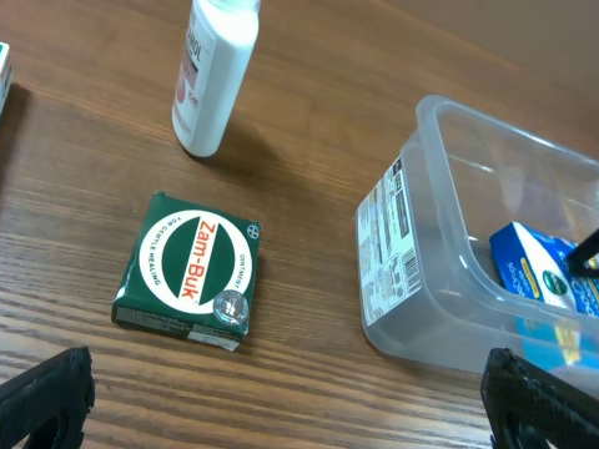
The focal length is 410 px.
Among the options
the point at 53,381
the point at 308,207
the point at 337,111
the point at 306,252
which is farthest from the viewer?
the point at 337,111

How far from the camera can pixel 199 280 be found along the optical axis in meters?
0.193

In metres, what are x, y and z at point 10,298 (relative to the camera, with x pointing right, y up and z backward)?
(-0.131, -0.034, -0.179)

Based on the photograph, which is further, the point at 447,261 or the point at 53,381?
the point at 447,261

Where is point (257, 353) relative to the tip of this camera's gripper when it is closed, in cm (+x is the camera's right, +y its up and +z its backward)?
(-1.9, -3.4, -11.6)

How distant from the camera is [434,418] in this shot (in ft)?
0.761

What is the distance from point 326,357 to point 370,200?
0.104 metres

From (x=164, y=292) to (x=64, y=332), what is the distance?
0.049 meters

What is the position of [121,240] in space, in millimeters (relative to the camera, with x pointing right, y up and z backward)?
(-96, -8, -216)

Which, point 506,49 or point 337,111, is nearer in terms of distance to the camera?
point 337,111

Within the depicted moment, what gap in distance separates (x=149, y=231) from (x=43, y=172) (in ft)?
0.257

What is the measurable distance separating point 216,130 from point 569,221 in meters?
0.280

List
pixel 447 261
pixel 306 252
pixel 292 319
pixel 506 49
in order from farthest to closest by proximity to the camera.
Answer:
1. pixel 506 49
2. pixel 306 252
3. pixel 292 319
4. pixel 447 261

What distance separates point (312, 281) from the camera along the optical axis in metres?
0.251

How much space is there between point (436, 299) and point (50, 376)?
153 millimetres

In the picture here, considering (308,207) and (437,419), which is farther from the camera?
(308,207)

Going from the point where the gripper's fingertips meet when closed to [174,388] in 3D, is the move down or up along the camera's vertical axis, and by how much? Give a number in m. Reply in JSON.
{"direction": "down", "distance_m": 0.042}

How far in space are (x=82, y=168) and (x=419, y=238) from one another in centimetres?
19.0

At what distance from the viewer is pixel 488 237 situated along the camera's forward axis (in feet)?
1.101

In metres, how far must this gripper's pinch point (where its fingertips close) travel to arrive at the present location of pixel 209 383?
0.114

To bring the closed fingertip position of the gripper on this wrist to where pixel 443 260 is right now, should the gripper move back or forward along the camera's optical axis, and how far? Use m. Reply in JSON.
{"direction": "forward", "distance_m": 0.082}

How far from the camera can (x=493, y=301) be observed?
0.525 ft

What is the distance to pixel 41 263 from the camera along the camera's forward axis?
7.56 inches

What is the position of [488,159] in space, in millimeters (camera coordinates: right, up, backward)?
(126, 44, -273)

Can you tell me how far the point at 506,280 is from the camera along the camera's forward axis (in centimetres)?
30.8

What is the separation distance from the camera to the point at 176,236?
7.89 inches

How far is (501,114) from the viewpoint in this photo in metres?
0.498
